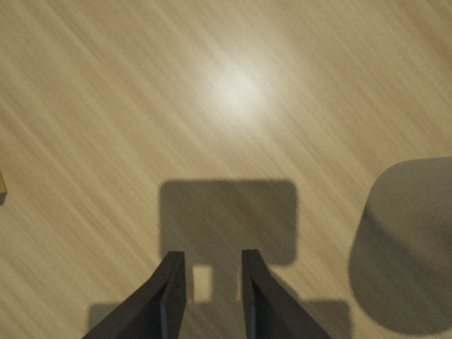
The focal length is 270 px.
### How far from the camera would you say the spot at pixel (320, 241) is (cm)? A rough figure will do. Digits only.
14

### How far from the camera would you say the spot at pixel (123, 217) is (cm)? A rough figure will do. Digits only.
14

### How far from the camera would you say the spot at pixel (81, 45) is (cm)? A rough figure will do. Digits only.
13

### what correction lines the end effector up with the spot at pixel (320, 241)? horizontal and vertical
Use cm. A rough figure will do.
right: 5; up: 1

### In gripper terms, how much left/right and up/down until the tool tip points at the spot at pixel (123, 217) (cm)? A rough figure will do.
left: 5; up: 2

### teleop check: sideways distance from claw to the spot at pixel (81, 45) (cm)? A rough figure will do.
left: 7

